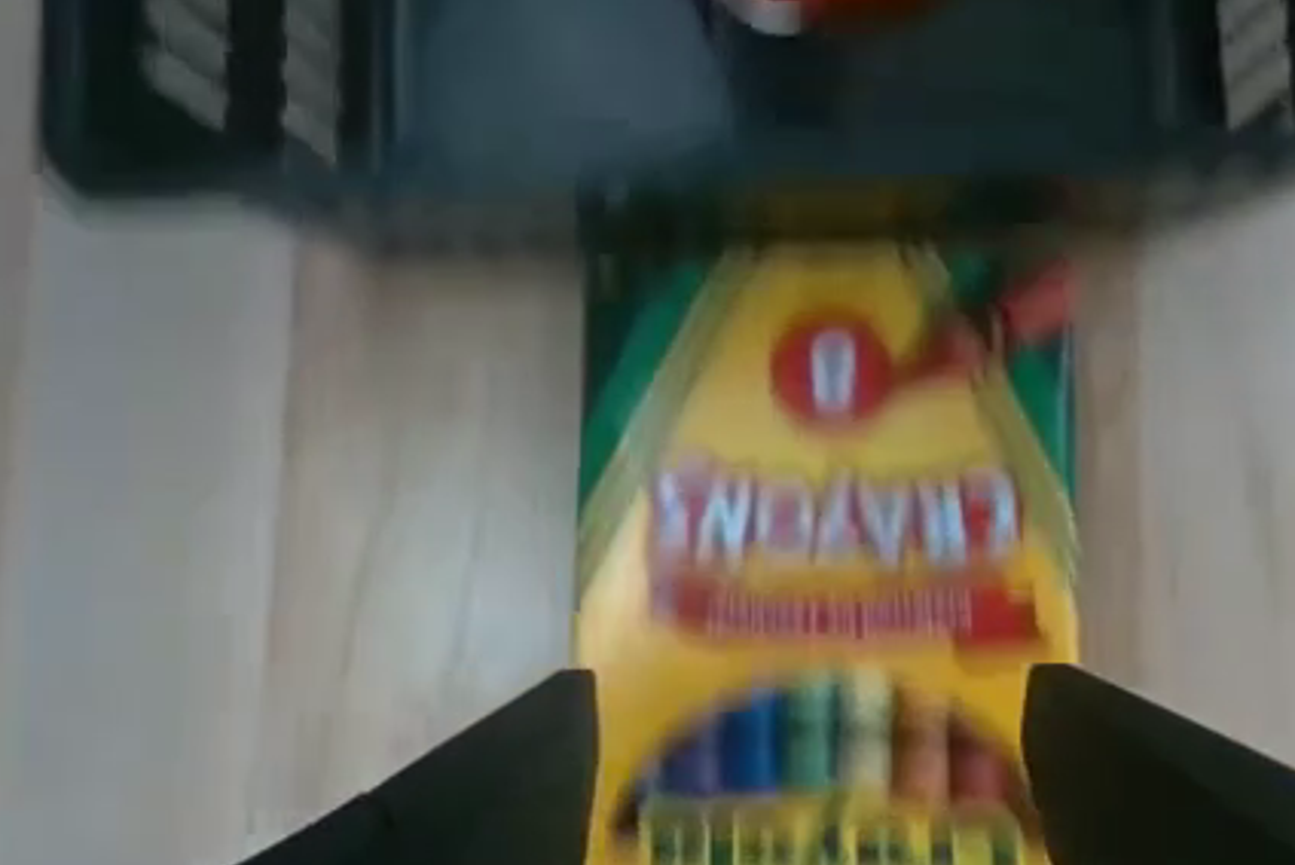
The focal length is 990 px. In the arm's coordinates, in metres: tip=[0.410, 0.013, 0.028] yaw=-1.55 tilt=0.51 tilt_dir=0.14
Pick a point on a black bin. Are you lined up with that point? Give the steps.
Black bin: at (517, 102)
Where the gripper would land: (821, 707)
Gap right in the picture ≈ -0.046 m
Gap up in the picture ≈ 0.095 m
Picture right, in the arm's axes = (cos(yaw), sin(yaw)) = (cos(-1.55), sin(-1.55)) = (0.021, -1.000)
Picture up, in the arm's axes = (-sin(yaw), cos(yaw)) = (1.000, 0.021)
Move = gap right * picture right + gap up * picture up = -0.046 * (0.021, -1.000) + 0.095 * (1.000, 0.021) = (0.094, 0.048) m
Target = tip + move = (0.410, 0.013) + (0.094, 0.048) = (0.504, 0.061) m
Distance to move = sqrt(0.094^2 + 0.048^2) = 0.106 m
Lined up (within 0.02 m)? 0.106 >= 0.02, so no
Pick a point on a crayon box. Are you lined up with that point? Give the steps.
Crayon box: at (823, 591)
Where the gripper would land: (821, 707)
Gap right in the picture ≈ 0.000 m
Gap up in the picture ≈ 0.016 m
Picture right, in the arm's axes = (cos(yaw), sin(yaw)) = (cos(-1.55), sin(-1.55)) = (0.021, -1.000)
Picture up, in the arm's axes = (-sin(yaw), cos(yaw)) = (1.000, 0.021)
Move = gap right * picture right + gap up * picture up = 0.000 * (0.021, -1.000) + 0.016 * (1.000, 0.021) = (0.016, 0.000) m
Target = tip + move = (0.410, 0.013) + (0.016, 0.000) = (0.426, 0.013) m
Distance to move = sqrt(0.016^2 + 0.000^2) = 0.016 m
Lined up (within 0.02 m)? 0.016 < 0.02, so yes
